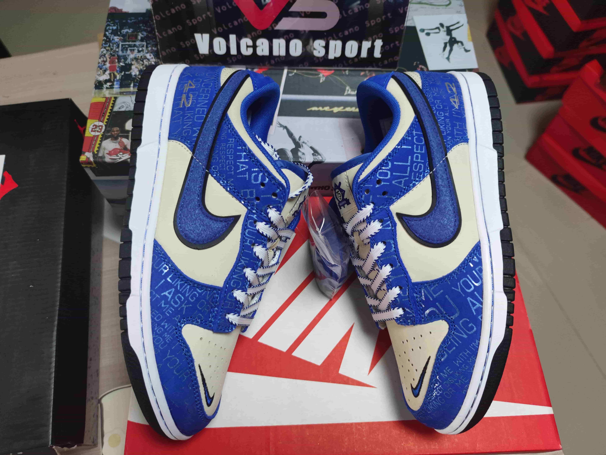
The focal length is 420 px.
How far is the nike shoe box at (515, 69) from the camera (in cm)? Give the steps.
Edges: (487, 32), (562, 96)
Actual size parallel to the image plane ≈ 36.7 cm
Apparent size = √((562 − 487)² + (96 − 32)²) = 99 px
Depth = focal length × actual size ÷ apparent size = 420 × 36.7 ÷ 99 = 155.7 cm
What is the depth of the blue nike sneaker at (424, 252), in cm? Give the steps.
Edges: (415, 70), (449, 434)
Actual size parallel to the image plane ≈ 28.4 cm
Apparent size = √((449 − 415)² + (434 − 70)²) = 366 px
Depth = focal length × actual size ÷ apparent size = 420 × 28.4 ÷ 366 = 32.6 cm
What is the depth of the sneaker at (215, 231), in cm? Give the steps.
Edges: (225, 68), (190, 437)
Actual size parallel to the image plane ≈ 28.5 cm
Apparent size = √((225 − 190)² + (437 − 68)²) = 371 px
Depth = focal length × actual size ÷ apparent size = 420 × 28.5 ÷ 371 = 32.3 cm
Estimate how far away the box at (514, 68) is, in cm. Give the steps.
Edges: (486, 34), (561, 98)
Actual size parallel to the image plane ≈ 36.4 cm
Apparent size = √((561 − 486)² + (98 − 34)²) = 99 px
Depth = focal length × actual size ÷ apparent size = 420 × 36.4 ÷ 99 = 154.4 cm
